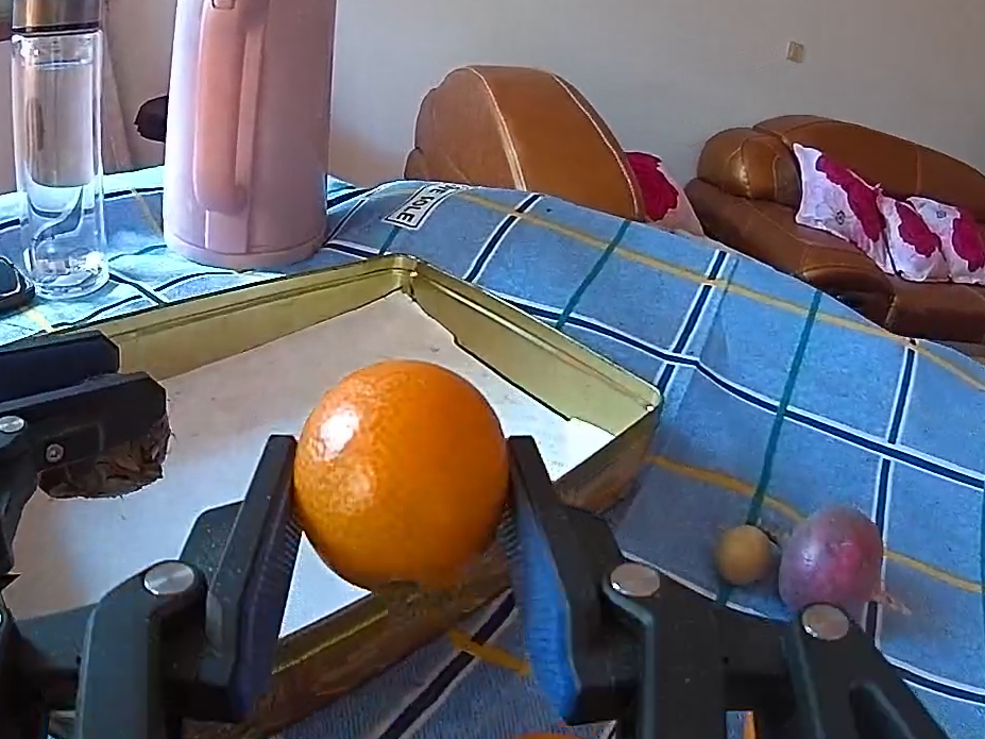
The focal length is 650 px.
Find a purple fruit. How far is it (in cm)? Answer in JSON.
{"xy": [833, 558], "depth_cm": 20.1}
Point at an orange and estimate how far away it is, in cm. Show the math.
Position in the image: (402, 448)
Edge pixels: (293, 475), (506, 472)
Apparent size = sqrt((506 - 293)**2 + (475 - 472)**2) = 213 px
Physical size ~ 3.3 cm
Depth = focal length * physical size / apparent size = 650 * 3.3 / 213 = 10.1 cm
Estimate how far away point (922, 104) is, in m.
2.38
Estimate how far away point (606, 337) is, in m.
0.39
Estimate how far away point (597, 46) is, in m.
2.38
